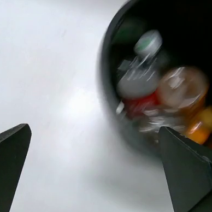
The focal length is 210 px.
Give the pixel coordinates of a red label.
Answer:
(143, 104)

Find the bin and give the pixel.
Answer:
(116, 45)

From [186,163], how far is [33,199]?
0.432 meters

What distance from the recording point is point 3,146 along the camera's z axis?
11.2 centimetres

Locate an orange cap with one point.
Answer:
(206, 119)

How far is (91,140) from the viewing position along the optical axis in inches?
19.21

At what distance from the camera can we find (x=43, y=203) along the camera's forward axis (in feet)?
1.463

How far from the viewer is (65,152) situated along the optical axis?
48.0 cm

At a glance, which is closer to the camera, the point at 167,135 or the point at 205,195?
the point at 205,195

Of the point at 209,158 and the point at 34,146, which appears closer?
the point at 209,158

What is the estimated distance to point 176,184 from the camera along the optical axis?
4.56 inches

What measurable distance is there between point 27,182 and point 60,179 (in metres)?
0.073

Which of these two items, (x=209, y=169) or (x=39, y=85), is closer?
(x=209, y=169)

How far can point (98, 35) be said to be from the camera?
1.884 feet

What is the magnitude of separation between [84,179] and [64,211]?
0.077m

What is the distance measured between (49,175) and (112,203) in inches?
5.80

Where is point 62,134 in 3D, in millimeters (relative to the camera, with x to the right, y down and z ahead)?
(-99, 66, 492)

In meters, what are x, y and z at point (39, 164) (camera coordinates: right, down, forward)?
(-0.147, 0.130, 0.471)

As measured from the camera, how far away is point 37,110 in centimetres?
51.0

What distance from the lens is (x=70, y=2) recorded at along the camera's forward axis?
60.6 centimetres
